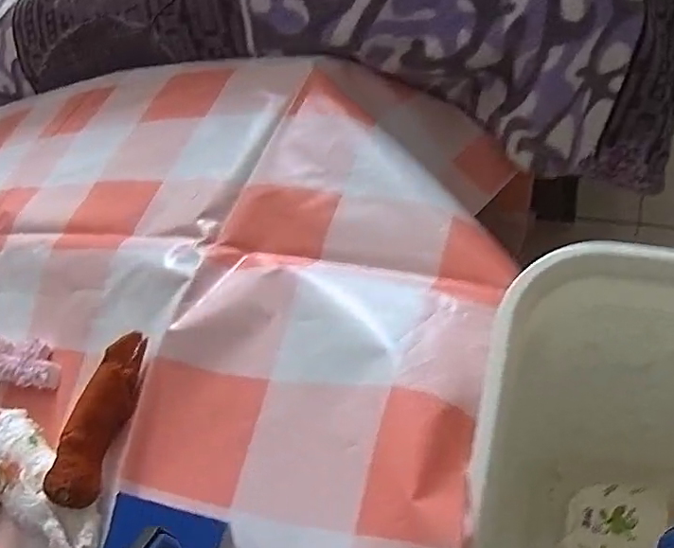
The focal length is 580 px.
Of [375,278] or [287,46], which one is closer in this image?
[375,278]

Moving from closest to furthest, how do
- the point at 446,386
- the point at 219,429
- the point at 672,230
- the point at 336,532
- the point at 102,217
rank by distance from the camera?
the point at 336,532 < the point at 446,386 < the point at 219,429 < the point at 102,217 < the point at 672,230

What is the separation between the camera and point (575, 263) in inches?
8.91

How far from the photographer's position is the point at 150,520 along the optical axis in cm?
19.8

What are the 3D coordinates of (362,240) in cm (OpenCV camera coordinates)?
(1.2, -1.6, 27.8)

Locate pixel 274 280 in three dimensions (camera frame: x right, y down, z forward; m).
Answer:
(-0.028, 0.003, 0.267)

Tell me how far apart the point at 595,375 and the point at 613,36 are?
21.7cm

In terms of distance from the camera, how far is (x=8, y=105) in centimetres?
51.6

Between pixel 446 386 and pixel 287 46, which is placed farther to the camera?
pixel 287 46

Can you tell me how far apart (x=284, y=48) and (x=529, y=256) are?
0.298 metres

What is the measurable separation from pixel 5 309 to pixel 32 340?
0.055 meters

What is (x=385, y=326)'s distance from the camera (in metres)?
0.235

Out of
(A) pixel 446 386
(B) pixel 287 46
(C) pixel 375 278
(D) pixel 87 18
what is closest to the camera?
(A) pixel 446 386

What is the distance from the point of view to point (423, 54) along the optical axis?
14.82 inches

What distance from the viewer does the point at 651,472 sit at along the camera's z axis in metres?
0.357

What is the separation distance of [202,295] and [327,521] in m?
0.124

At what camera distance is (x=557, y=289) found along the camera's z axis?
0.759 ft

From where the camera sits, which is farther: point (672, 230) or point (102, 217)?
point (672, 230)

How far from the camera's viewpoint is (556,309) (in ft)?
0.777

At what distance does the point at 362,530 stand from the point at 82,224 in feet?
0.811

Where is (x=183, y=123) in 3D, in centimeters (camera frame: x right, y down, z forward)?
(-10.1, -9.9, 36.4)

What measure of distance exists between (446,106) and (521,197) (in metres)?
0.113

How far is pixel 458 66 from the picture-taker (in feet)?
1.210
